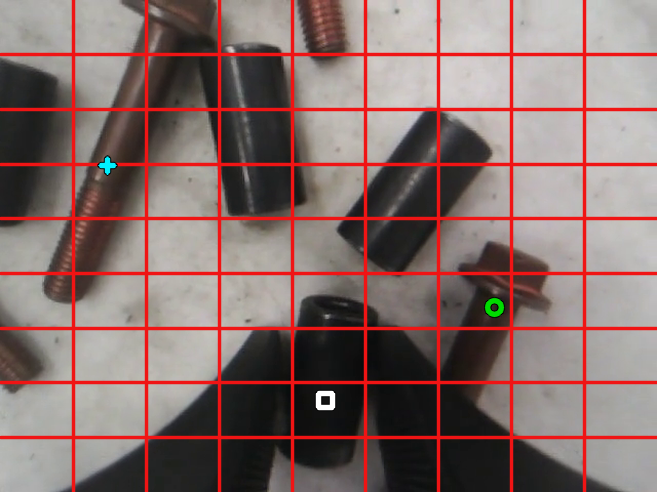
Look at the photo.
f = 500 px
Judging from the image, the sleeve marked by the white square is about 0.036 m long.
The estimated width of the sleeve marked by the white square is 0.017 m.
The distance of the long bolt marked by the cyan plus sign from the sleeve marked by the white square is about 0.068 m.
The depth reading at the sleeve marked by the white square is 0.107 m.
